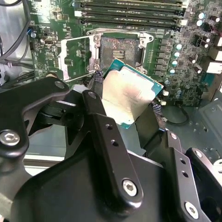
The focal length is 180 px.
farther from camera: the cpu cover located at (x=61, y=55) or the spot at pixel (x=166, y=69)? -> spot at pixel (x=166, y=69)
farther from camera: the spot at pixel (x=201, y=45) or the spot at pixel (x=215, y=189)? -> spot at pixel (x=201, y=45)
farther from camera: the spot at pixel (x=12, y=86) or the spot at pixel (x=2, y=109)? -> spot at pixel (x=12, y=86)
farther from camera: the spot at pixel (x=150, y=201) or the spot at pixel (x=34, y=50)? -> spot at pixel (x=34, y=50)
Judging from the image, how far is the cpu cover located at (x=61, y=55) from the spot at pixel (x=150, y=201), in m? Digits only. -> 0.221
